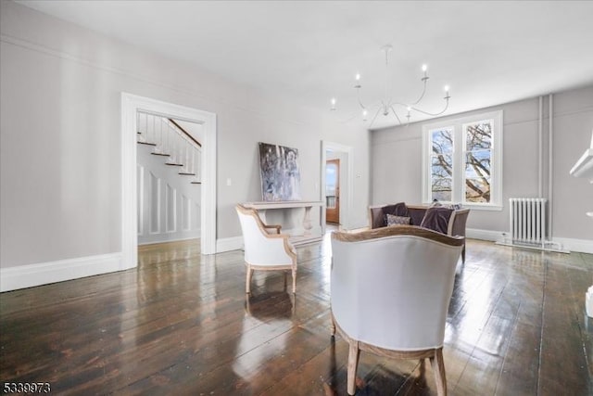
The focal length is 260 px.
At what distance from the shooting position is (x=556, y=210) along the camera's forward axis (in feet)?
15.7

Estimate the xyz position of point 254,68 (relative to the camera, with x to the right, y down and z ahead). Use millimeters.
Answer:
(-630, -1938, 3895)

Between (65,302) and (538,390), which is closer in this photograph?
(538,390)

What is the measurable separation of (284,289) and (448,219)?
7.67 feet

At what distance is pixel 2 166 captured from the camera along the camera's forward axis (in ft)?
8.36

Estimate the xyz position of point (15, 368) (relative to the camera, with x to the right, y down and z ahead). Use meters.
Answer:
(-1.59, 0.97, 1.48)

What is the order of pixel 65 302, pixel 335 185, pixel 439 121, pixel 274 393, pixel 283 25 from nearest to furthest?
pixel 274 393
pixel 65 302
pixel 283 25
pixel 439 121
pixel 335 185

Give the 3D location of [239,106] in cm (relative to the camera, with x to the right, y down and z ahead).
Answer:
(-99, -159, 452)

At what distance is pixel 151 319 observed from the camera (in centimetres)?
207

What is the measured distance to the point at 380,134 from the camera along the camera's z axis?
7469 millimetres

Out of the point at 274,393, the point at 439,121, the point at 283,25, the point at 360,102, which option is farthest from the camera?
the point at 439,121

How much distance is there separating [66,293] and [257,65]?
3.55 metres

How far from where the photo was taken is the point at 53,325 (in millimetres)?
1971

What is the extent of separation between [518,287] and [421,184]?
4140mm

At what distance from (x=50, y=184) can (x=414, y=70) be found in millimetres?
4803

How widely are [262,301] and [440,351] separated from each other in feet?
5.12

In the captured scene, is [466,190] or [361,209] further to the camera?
[361,209]

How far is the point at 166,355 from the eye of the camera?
161 centimetres

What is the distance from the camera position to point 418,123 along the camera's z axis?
6.68m

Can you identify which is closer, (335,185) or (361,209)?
(361,209)

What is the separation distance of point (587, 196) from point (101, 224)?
750cm

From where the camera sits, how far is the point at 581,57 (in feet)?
11.5

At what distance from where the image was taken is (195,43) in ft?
10.7
